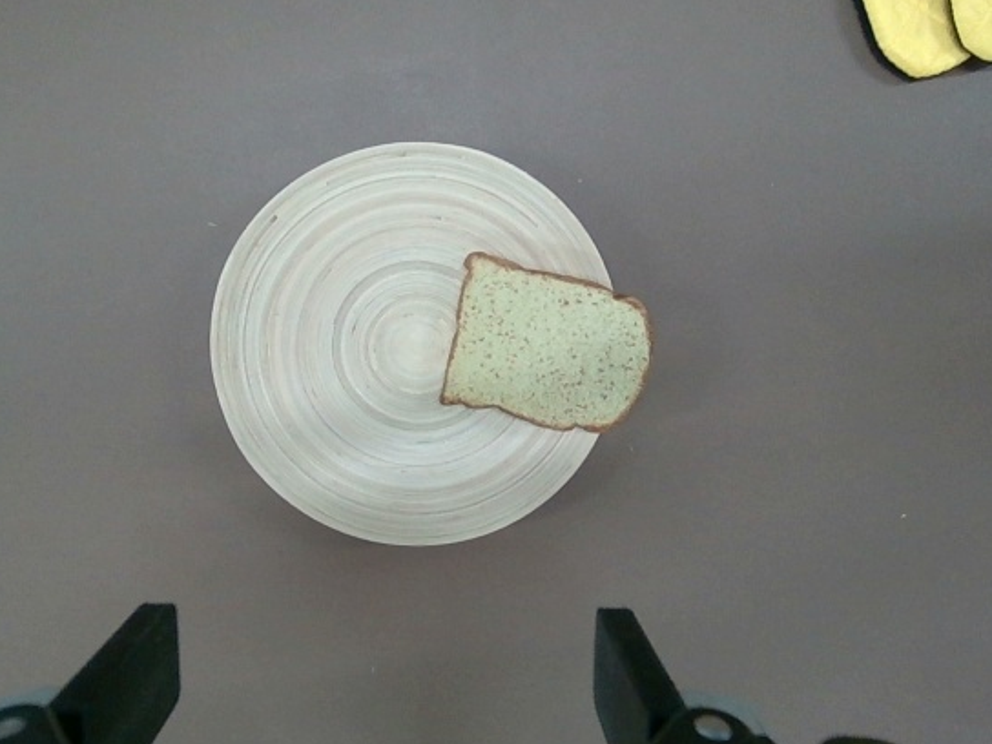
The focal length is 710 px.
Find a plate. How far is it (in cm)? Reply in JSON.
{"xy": [340, 349], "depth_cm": 54.6}
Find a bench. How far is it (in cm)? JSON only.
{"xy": [66, 128], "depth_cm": 52.0}
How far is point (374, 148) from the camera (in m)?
0.503
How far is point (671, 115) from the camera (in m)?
0.523
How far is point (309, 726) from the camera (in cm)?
60.6
